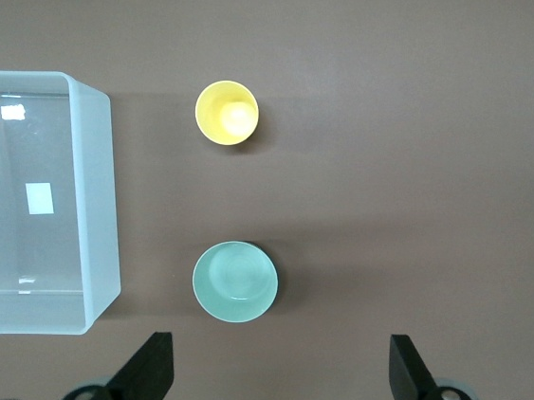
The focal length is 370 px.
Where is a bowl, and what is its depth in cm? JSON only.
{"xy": [234, 282], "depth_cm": 54.7}
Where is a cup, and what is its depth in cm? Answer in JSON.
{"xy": [226, 112], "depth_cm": 51.2}
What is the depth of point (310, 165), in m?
0.528
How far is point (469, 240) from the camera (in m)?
0.545
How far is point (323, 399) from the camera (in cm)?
58.6
